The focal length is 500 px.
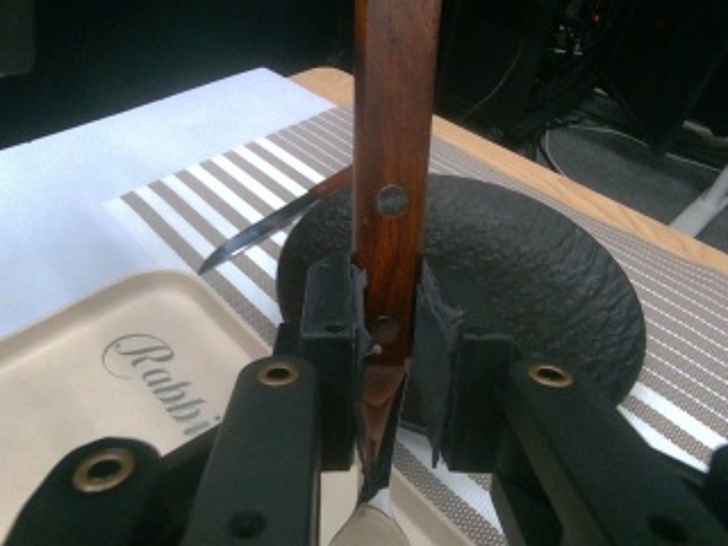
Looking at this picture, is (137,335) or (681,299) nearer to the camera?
(137,335)

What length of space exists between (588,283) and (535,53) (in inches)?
51.27

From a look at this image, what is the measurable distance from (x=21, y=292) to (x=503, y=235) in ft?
1.007

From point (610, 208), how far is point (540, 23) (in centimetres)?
111.9

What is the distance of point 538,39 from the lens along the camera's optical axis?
4.494 ft

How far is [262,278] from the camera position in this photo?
30.9 centimetres

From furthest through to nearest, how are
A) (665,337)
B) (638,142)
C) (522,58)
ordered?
(638,142) > (522,58) > (665,337)

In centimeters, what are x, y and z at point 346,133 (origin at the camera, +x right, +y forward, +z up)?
(-1.6, 44.7, 12.7)

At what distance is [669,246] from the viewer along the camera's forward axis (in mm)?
402

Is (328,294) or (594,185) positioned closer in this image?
(328,294)

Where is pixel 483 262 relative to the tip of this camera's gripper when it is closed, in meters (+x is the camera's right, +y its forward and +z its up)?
(0.074, 0.211, 0.013)

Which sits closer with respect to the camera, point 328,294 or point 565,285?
point 328,294

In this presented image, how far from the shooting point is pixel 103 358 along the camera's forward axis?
0.255 m

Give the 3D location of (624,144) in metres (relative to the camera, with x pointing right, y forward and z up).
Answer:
(0.903, 1.764, 0.447)

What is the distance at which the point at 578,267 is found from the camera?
316 mm

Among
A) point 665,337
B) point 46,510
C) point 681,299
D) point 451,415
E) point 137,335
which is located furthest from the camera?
point 681,299

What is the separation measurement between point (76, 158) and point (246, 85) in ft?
0.623

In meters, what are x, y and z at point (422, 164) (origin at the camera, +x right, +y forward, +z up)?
(0.009, 0.082, 0.018)

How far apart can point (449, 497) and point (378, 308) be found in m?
0.168

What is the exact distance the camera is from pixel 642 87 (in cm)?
158.3

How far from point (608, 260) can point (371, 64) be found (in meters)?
0.282

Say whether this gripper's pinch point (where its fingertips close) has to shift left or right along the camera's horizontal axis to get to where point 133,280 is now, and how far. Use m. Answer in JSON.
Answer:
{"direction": "left", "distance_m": 0.139}

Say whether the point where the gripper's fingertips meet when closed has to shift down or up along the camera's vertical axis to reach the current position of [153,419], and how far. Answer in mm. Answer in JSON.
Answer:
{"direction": "down", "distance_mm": 65}

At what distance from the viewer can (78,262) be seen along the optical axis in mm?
306

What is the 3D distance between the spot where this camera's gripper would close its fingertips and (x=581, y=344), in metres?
0.201

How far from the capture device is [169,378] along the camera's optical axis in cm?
25.0

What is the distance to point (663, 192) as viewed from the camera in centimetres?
156.7
